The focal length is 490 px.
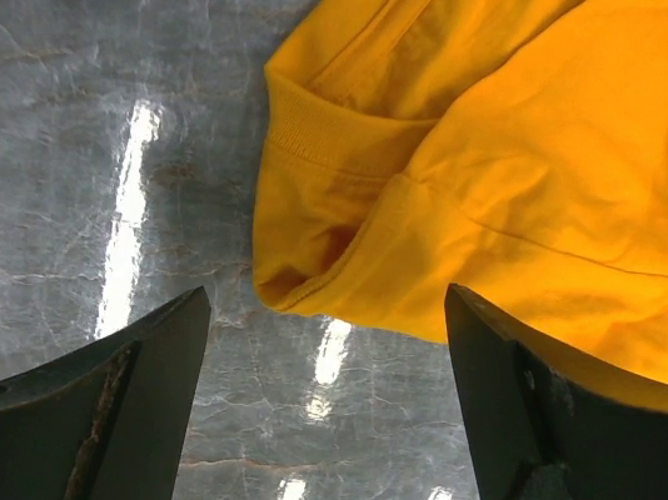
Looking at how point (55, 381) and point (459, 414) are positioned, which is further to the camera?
point (459, 414)

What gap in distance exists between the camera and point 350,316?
176 mm

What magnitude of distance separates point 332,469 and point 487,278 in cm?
10.4

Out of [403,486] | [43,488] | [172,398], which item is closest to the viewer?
[43,488]

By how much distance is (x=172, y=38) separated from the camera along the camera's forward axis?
0.151 metres

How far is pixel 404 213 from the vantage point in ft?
0.542

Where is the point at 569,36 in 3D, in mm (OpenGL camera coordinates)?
(82, 74, -167)

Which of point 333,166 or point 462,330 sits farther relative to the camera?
point 333,166

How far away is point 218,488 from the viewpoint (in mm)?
200

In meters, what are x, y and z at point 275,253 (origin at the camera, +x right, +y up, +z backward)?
(-0.020, -0.001, -0.165)

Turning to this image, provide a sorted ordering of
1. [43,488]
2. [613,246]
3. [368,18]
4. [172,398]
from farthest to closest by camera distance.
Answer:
[613,246] > [368,18] > [172,398] > [43,488]

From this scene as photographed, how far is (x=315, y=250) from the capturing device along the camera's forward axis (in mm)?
167

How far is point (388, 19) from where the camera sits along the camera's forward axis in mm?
155

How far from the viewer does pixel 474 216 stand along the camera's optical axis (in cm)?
17.7

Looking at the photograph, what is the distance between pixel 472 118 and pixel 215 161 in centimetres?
8.9

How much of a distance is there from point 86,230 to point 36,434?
112mm

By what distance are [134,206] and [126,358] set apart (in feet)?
0.271

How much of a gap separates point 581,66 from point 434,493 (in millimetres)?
186

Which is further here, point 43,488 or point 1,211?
point 1,211

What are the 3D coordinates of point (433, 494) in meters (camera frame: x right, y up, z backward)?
(0.045, -0.110, -0.222)

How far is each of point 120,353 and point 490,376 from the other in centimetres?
7.8

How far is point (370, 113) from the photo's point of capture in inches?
6.44

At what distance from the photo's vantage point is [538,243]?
183 mm
